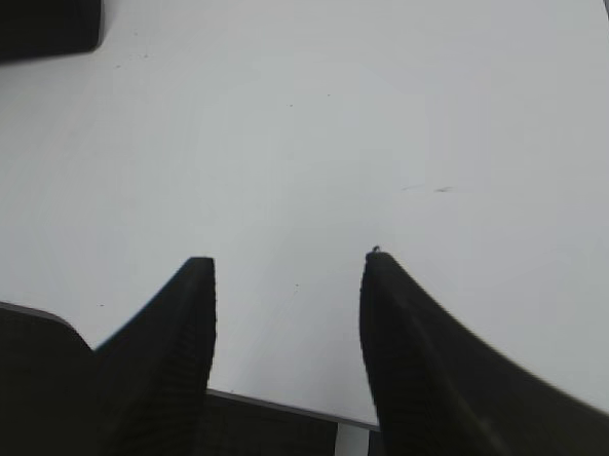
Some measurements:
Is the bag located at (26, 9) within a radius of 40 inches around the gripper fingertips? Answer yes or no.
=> Yes
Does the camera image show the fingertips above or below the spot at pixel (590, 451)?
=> Above
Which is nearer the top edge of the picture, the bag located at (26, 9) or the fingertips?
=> The bag located at (26, 9)
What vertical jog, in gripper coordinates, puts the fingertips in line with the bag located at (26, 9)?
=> Up: 1.5 inches
